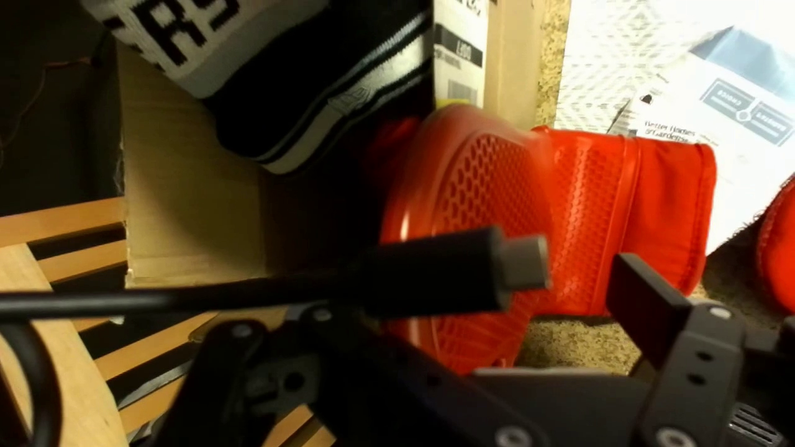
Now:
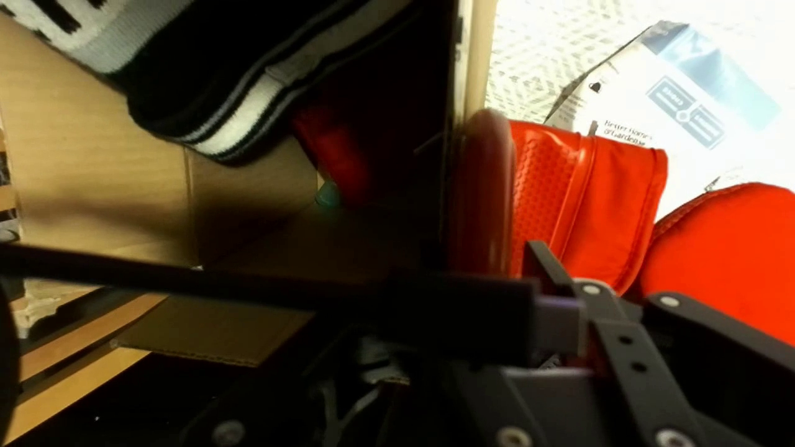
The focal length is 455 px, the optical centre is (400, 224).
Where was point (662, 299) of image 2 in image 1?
on the gripper
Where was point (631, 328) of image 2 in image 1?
on the gripper
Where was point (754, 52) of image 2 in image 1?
out of view
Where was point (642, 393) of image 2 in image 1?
on the gripper
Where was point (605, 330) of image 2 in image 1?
on the gripper
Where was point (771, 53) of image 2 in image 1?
out of view
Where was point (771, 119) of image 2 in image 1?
out of view
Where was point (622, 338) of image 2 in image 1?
on the gripper
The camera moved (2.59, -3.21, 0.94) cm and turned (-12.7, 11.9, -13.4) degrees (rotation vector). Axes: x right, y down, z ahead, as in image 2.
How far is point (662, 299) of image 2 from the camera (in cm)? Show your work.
In image 1: it moves with the camera, so can't triangulate
Estimated depth ≈ 12.1 cm
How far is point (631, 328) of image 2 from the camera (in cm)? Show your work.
In image 1: it moves with the camera, so can't triangulate
Estimated depth ≈ 10.2 cm
